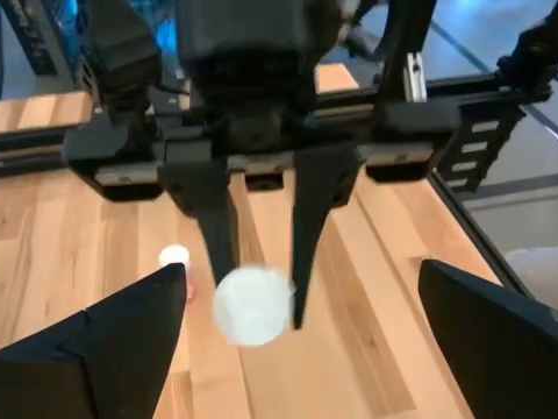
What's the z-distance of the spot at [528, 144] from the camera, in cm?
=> I'd say 195.3 centimeters.
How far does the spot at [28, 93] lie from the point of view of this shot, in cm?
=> It's about 200.1 centimeters away.
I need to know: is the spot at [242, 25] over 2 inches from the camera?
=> Yes.
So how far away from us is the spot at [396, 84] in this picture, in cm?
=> 53.3 centimeters or so.
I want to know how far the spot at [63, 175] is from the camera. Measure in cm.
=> Roughly 48.1 centimeters.
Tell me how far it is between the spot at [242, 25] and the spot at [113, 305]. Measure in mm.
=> I get 99 millimeters.
